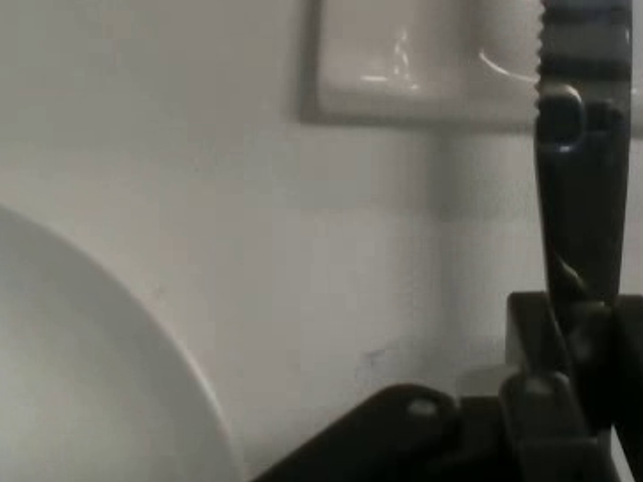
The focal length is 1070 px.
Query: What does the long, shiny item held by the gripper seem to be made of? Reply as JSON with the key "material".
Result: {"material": "metal"}
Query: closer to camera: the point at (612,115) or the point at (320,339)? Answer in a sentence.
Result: In the comparison between the point at (612,115) and the point at (320,339), the closer to the camera is the point at (612,115).
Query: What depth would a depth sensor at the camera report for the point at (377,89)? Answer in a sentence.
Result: The point at (377,89) appears at a camera distance of 230 mm.
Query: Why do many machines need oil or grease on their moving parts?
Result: It reduces friction and wear between parts that rub together.
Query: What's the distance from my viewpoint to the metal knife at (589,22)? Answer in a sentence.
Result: The range from the camera to the metal knife at (589,22) is 171 mm.
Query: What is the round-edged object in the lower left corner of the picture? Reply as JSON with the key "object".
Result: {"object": "white bowl or plate"}
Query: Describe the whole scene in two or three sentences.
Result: A black gripper holds a shiny knife with a serrated edge over a pale surface. A round white dish is partly in view on one side, and a white rectangular dish with raised edges is partly in view on another. The picture is dim and slightly blurry.
